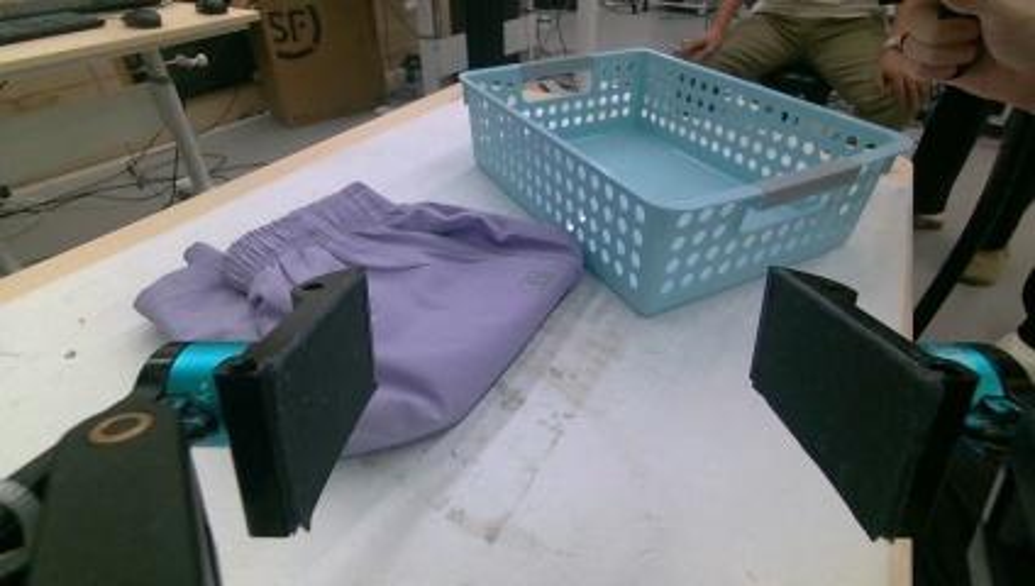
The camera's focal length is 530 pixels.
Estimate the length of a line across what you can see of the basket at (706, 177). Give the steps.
Physical size ~ 31.0 cm
Opposite edges: (472, 121), (837, 246)
Size in the image = sqrt((837 - 472)**2 + (246 - 121)**2) = 386 px
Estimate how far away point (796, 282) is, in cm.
9.4
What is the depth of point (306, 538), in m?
0.220
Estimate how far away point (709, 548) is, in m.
0.214
